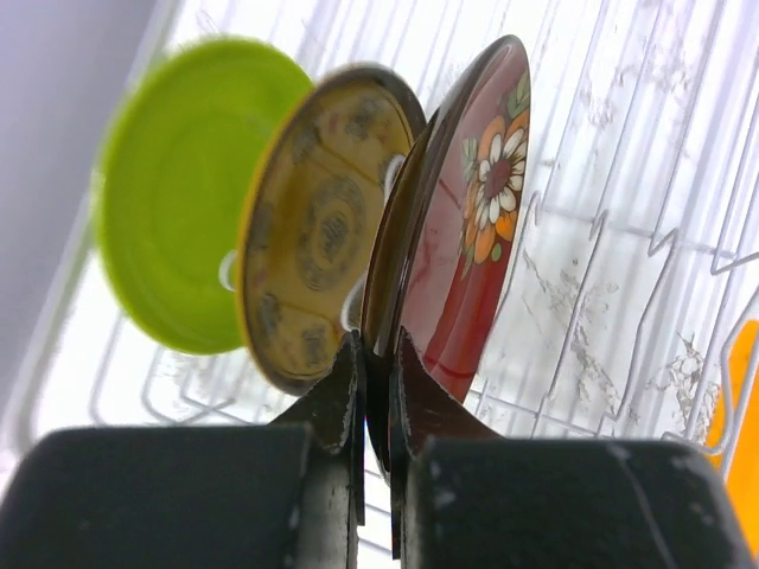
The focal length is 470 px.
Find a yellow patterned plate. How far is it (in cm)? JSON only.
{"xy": [317, 196], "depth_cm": 20.2}
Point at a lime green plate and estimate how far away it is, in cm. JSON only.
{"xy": [187, 139], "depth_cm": 19.8}
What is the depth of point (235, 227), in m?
0.229
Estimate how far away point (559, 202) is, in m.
0.281
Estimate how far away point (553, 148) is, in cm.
28.5
